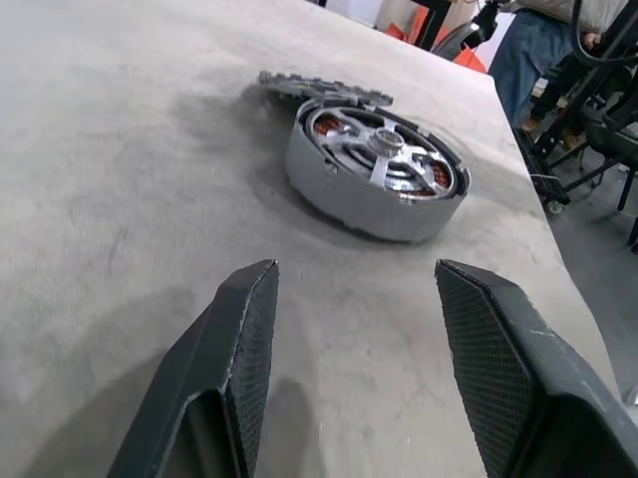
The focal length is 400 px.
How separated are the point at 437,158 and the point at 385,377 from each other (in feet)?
0.41

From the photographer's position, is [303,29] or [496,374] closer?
[496,374]

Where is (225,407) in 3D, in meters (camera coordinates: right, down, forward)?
(-0.015, 0.026, 0.061)

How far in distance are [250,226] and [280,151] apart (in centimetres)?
6.7

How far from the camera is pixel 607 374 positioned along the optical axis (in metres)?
0.17

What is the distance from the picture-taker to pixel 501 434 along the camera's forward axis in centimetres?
6.8

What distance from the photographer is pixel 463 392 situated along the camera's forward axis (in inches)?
3.87

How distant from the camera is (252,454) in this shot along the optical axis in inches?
3.17

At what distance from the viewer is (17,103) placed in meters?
0.17

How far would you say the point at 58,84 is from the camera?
0.19m

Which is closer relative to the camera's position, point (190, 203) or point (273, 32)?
point (190, 203)

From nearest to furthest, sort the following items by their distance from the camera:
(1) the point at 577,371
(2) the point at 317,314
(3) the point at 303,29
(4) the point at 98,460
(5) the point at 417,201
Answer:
1. (1) the point at 577,371
2. (4) the point at 98,460
3. (2) the point at 317,314
4. (5) the point at 417,201
5. (3) the point at 303,29

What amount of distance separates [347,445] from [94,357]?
70mm

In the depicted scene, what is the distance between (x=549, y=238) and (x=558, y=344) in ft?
0.65

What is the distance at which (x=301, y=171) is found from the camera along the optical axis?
0.576 ft

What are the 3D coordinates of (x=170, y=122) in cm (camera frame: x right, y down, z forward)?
(-7.3, -5.9, 19.3)

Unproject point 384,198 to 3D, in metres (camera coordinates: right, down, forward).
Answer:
(0.027, -0.017, 0.161)

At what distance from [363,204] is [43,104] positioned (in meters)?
0.15

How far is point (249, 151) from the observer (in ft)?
0.64

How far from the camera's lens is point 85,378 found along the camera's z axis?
9.3 cm

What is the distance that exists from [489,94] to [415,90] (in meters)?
0.14

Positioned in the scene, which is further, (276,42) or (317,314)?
(276,42)

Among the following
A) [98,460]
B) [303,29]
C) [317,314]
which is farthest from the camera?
[303,29]
